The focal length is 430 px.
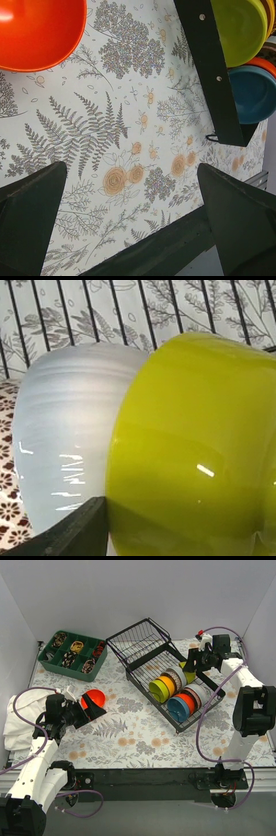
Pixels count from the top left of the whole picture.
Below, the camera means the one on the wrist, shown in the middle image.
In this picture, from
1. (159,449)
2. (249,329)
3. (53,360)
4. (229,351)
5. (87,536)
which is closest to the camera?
(87,536)

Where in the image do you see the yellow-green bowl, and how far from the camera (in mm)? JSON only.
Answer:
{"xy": [216, 448], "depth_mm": 134}

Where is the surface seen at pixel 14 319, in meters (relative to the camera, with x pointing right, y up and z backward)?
(-0.086, 0.069, -0.327)

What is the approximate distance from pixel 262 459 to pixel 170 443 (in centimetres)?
3.0

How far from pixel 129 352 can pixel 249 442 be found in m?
0.074

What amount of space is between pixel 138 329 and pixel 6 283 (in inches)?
4.37

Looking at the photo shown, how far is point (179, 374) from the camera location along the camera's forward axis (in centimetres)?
14.9

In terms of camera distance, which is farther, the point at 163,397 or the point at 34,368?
the point at 34,368

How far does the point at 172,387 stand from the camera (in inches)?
5.73

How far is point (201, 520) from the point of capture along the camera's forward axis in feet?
0.437

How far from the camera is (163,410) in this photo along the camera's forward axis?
14.2 centimetres

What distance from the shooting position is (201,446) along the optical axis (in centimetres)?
13.5

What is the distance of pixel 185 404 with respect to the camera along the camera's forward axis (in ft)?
0.464

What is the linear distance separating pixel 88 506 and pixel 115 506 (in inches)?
0.51

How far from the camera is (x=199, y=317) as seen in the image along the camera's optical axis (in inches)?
10.56

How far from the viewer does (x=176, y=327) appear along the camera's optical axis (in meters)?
0.275

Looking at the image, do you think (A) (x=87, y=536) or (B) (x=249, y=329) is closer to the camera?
(A) (x=87, y=536)

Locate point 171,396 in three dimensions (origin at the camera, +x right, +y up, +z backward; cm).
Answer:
(1.1, 0.7, -14.4)
